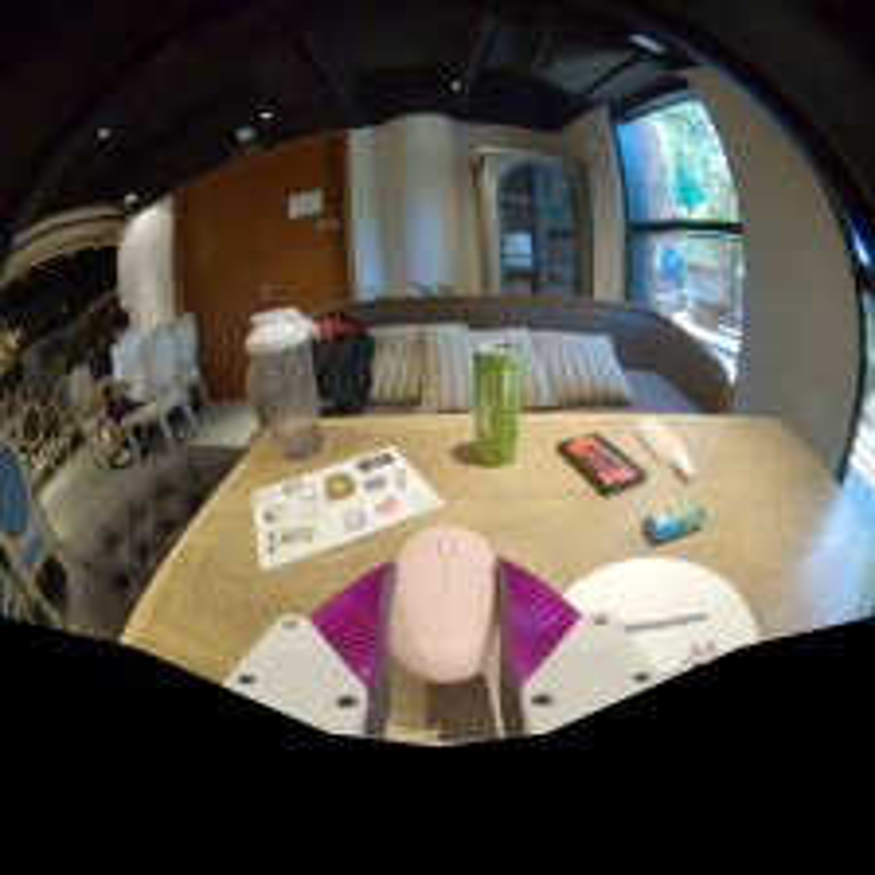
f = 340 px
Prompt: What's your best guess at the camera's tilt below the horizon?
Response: About 29 degrees.

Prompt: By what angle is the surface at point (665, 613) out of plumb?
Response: About 89 degrees.

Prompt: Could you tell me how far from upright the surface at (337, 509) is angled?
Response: About 88 degrees.

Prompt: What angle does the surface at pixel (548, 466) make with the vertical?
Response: About 90 degrees.

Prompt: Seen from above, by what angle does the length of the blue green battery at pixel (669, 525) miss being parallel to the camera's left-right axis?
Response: About 4 degrees.

